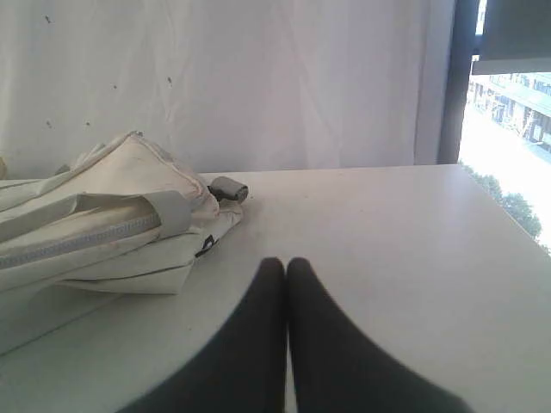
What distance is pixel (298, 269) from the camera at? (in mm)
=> 112
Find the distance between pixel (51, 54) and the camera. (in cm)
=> 71.6
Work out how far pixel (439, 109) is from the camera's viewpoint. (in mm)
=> 773
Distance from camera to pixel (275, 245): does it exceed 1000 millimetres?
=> No
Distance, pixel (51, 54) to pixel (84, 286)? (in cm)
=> 50.6
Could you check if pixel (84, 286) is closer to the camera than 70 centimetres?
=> Yes
